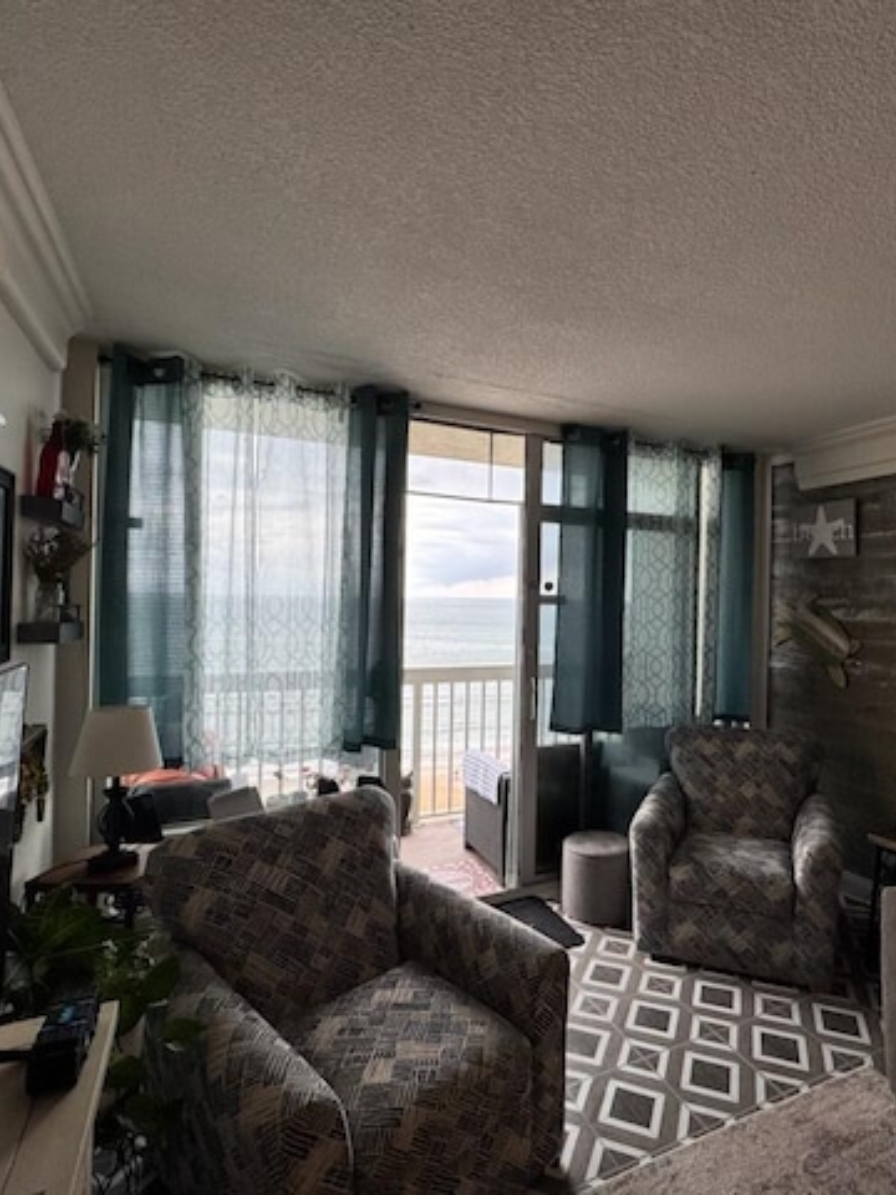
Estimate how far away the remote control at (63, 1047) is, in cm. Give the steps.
Edge pixels: (80, 997), (40, 1098)
Physical size across the line of sight ≈ 17.1 cm
Size in pixels = sqrt((80 - 40)^2 + (1098 - 997)^2) = 109 px
Focal length ≈ 680 px
Distance from the camera = focal length * physical size / size in pixels = 680 * 17.1 / 109 = 106.7 cm
